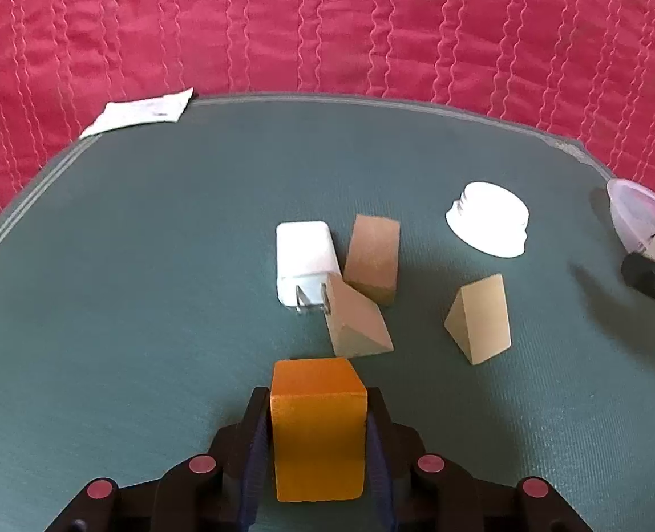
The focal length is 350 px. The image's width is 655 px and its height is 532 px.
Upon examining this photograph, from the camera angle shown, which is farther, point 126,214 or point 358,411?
point 126,214

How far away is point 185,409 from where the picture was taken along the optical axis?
0.129 metres

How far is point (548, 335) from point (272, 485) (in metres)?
0.164

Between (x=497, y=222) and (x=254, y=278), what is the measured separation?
0.157m

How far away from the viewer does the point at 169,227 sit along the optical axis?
21.9 centimetres

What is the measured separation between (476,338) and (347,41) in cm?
44.7

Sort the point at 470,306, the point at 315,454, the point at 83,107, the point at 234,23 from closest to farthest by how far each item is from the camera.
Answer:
the point at 315,454 → the point at 470,306 → the point at 234,23 → the point at 83,107

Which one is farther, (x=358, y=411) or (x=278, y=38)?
(x=278, y=38)

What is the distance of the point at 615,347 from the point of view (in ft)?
0.542

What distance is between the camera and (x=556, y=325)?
0.577 ft

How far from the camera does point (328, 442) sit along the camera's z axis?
9.8 centimetres

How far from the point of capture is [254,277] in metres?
0.188

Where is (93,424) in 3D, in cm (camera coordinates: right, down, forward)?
(-10.2, 6.6, 11.6)

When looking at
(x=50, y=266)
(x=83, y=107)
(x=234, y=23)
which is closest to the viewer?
(x=50, y=266)

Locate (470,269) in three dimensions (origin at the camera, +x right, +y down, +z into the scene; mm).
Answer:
(88, 1, 205)

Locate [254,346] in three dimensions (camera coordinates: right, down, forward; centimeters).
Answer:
(-3.3, 3.7, 15.5)

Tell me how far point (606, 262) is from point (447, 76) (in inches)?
14.28

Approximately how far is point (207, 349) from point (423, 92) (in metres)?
0.483

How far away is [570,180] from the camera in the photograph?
1.131ft

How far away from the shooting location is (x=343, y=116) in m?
0.390

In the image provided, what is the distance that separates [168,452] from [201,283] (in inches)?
3.71

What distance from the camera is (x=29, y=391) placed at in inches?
4.76

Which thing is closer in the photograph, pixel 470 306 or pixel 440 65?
pixel 470 306
